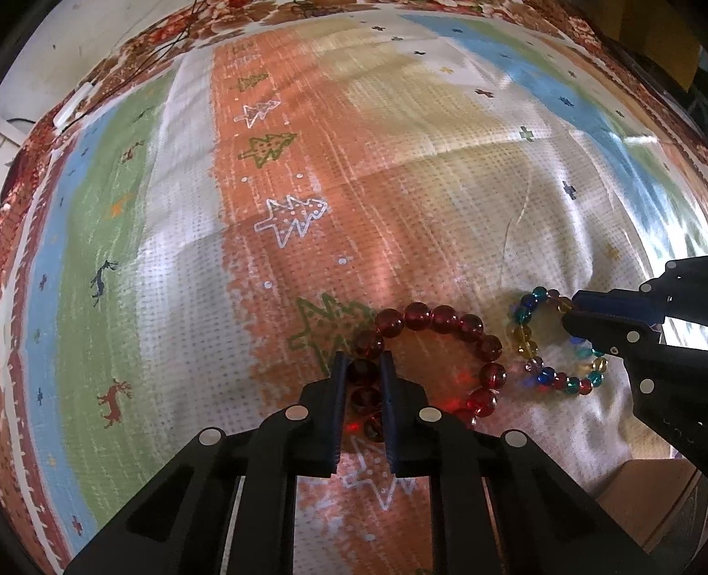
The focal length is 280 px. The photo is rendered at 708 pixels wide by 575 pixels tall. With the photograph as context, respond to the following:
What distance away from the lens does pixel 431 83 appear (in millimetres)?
194

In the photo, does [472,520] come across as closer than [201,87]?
Yes

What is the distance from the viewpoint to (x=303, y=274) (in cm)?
13.6

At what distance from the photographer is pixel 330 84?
0.201 m

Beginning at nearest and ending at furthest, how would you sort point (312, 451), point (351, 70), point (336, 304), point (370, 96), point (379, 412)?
point (312, 451) < point (379, 412) < point (336, 304) < point (370, 96) < point (351, 70)

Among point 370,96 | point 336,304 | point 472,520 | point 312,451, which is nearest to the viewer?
point 472,520

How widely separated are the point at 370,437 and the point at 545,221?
0.510 ft

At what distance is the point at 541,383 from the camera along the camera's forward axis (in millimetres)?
108

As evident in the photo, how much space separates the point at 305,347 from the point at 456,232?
0.096 metres

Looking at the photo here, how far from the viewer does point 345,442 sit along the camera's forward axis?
10.5 cm

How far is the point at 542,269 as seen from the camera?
0.130 metres

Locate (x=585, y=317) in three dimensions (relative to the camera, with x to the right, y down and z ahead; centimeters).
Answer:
(11.6, 1.4, 10.5)

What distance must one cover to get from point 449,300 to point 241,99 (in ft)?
0.815

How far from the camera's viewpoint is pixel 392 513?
0.091 metres

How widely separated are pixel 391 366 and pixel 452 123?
174 mm

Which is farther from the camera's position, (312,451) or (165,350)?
(165,350)

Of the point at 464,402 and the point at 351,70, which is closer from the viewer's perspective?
the point at 464,402

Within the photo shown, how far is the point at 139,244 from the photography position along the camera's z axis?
14.7cm

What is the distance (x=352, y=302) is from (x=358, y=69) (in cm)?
23.2

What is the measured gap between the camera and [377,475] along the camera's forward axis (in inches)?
3.89

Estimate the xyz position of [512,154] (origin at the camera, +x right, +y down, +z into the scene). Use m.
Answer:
(0.111, -0.095, 0.159)

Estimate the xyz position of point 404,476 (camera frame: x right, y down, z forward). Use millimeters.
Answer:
(13, 51, 63)

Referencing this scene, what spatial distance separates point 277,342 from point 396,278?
2.52 inches
